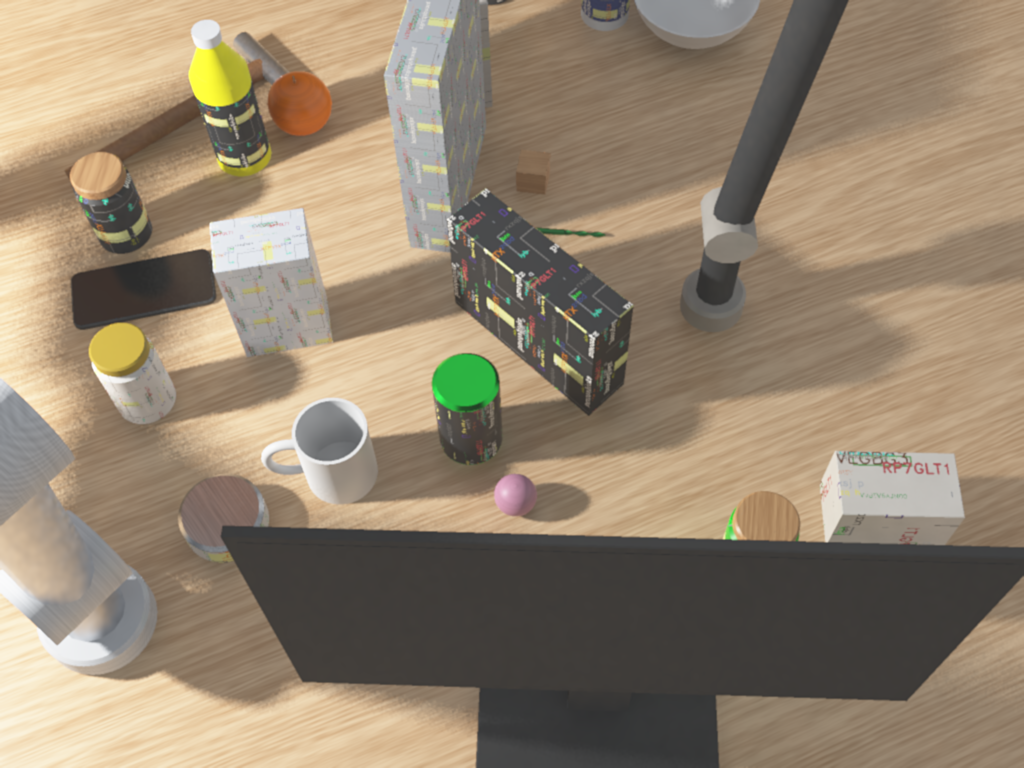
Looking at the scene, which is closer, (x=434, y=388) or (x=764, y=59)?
(x=434, y=388)

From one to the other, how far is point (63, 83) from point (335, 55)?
344 millimetres

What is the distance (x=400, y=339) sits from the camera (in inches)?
53.29

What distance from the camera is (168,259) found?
1403mm

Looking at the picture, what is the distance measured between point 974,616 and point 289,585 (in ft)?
1.565

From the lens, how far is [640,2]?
61.39 inches

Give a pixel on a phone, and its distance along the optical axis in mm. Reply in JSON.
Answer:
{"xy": [142, 289], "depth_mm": 1383}

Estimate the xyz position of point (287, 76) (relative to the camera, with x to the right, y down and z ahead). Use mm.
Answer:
(-267, -365, 1460)

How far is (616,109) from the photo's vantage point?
4.975 feet

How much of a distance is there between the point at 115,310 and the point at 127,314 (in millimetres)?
15

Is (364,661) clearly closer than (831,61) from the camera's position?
Yes

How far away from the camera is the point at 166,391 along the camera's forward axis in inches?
50.59

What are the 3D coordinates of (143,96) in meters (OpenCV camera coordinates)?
(-0.462, -0.360, 1.541)

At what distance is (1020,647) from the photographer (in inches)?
45.97

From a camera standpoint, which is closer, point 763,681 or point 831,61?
point 763,681

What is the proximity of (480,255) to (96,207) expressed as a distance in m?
0.436

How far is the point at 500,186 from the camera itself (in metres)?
1.459

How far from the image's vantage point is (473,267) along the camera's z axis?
127.3cm

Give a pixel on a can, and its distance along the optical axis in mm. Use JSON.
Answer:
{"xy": [217, 510], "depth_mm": 1215}
